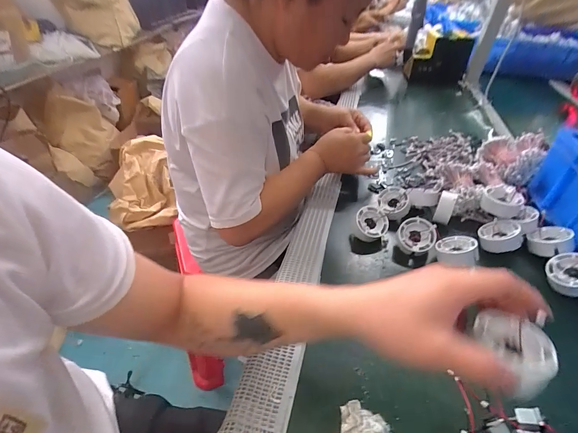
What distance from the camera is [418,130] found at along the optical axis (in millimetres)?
1165

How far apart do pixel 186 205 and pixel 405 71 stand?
102.9cm

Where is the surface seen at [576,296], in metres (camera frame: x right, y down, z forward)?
(0.375, 0.105, 0.407)

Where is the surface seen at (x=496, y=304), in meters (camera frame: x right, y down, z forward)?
(0.180, 0.077, 0.271)

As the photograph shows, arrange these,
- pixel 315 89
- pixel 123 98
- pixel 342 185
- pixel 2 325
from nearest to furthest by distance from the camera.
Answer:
pixel 2 325
pixel 342 185
pixel 315 89
pixel 123 98

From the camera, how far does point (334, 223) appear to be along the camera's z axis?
1.775ft

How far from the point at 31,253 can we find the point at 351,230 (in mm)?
434

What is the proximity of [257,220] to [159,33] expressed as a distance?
6.225 feet

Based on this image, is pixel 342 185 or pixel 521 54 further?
pixel 521 54

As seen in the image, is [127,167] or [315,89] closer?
[315,89]

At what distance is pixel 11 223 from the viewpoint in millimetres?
186

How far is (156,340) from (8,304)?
0.172m

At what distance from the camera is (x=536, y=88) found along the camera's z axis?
4.095ft

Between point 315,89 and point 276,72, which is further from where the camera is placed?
point 315,89

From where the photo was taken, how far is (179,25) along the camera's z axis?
1620mm

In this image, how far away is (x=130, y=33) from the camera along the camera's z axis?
1.440 metres

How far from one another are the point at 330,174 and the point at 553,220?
37.6 cm

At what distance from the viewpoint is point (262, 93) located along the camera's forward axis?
48.7cm

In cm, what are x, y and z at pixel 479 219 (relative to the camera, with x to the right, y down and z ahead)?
(33.9, 0.5, 55.3)

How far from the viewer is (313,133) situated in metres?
0.805

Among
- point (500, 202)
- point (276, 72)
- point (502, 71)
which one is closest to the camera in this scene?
point (500, 202)

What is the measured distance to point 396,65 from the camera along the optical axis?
1154 mm

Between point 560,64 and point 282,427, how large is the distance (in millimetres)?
1543
